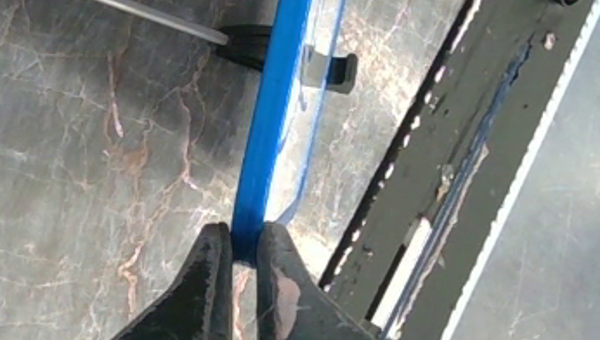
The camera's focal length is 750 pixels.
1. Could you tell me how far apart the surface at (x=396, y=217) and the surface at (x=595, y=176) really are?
244 millimetres
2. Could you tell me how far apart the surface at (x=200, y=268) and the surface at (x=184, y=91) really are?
209 millimetres
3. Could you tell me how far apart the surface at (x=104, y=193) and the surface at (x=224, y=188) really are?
61 millimetres
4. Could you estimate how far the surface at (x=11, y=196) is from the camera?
270 millimetres
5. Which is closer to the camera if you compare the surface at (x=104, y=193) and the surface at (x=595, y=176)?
The surface at (x=104, y=193)
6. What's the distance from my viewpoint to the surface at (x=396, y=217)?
433 millimetres
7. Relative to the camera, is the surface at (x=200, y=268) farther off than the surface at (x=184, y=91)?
No
